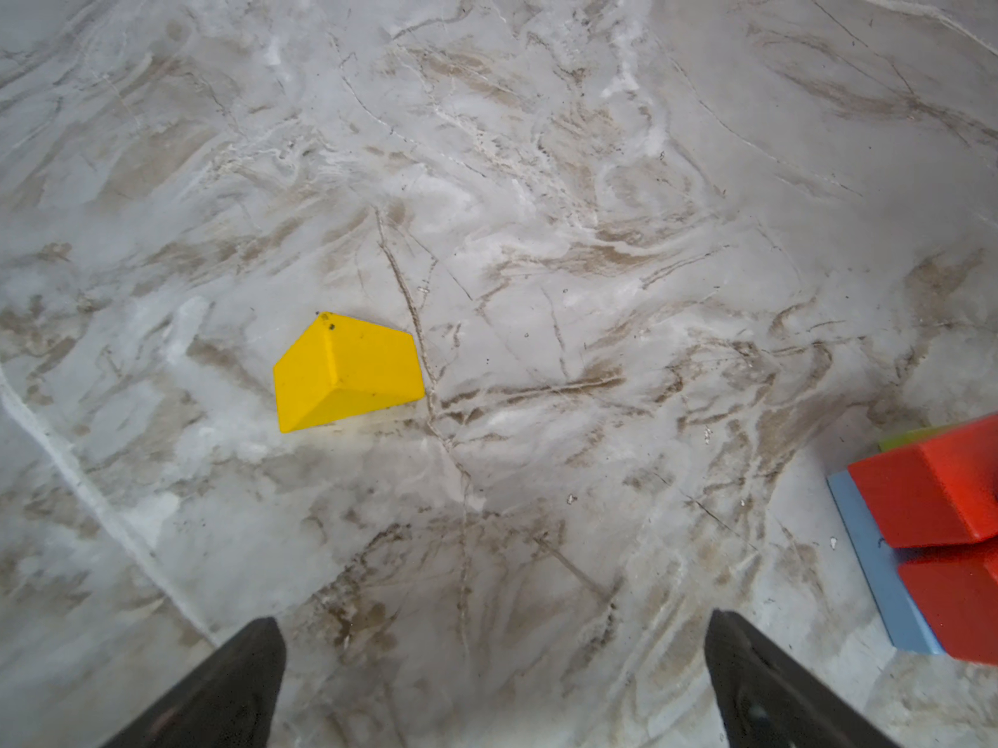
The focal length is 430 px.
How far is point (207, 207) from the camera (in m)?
0.204
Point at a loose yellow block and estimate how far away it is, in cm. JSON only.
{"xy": [347, 368], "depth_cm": 15.2}
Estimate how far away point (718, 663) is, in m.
0.089
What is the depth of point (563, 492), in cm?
16.8
